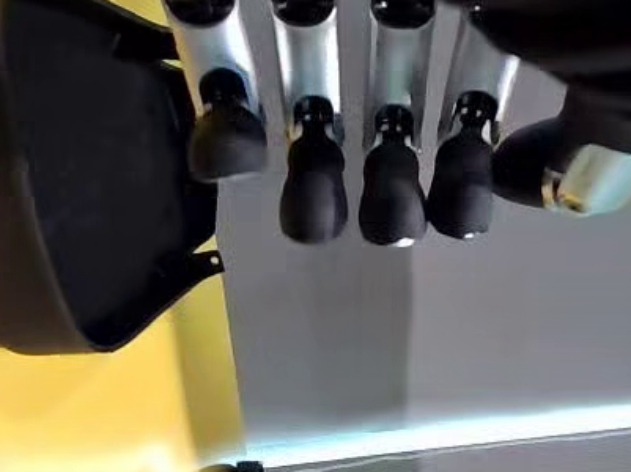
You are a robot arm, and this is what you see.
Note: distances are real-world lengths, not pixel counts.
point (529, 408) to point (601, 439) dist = 14.6 centimetres
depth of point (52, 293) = 13.6 centimetres
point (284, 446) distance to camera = 81.8 centimetres
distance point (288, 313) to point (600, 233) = 50.7 centimetres
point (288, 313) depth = 78.4 centimetres
